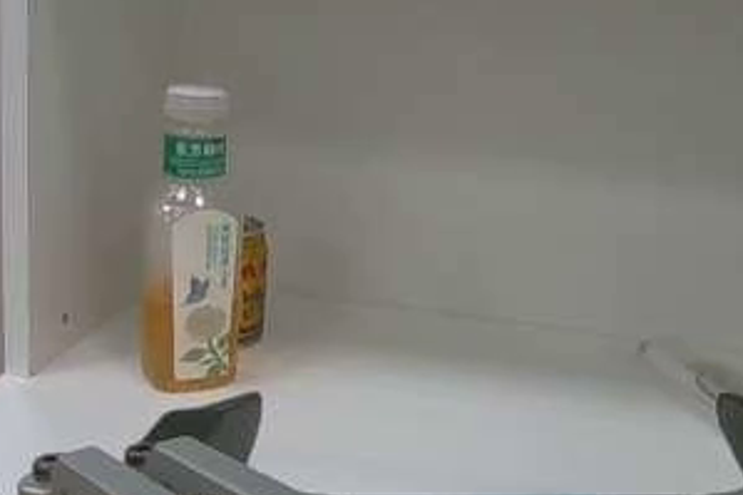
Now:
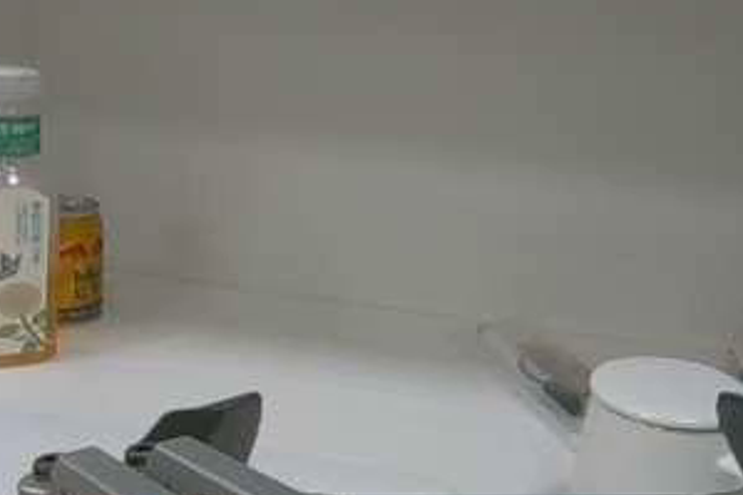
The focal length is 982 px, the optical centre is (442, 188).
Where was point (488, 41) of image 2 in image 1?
[649, 56]
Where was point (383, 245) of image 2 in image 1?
[535, 262]
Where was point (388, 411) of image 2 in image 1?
[582, 435]
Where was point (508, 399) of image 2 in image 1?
[693, 421]
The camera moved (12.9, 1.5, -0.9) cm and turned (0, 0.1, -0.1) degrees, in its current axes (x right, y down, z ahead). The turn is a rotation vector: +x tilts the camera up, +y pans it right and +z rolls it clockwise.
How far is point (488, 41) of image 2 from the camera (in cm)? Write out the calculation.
In image 1: (649, 56)
Lens distortion: small
Corrected for the turn = (649, 56) rotated by (0, -0.1, 0.1) degrees = (647, 56)
Disparity in x = 647 - 488 = 159 px
Pixels from centre = 647 - 442 = 205 px
Depth = (focal length * move right - pixels from centre * move ahead) / disparity = (982 * 12.9 - 205 * (-0.9)) / 159 = (12667.8 - (-184.5)) / 159 = 12852.3 / 159 = 80.8 cm
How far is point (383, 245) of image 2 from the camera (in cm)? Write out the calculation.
In image 1: (535, 262)
Lens distortion: small
Corrected for the turn = (535, 262) rotated by (0, -0.1, 0.1) degrees = (533, 262)
Disparity in x = 533 - 383 = 150 px
Pixels from centre = 533 - 442 = 91 px
Depth = (focal length * move right - pixels from centre * move ahead) / disparity = (982 * 12.9 - 91 * (-0.9)) / 150 = (12667.8 - (-81.9)) / 150 = 12749.7 / 150 = 85.0 cm
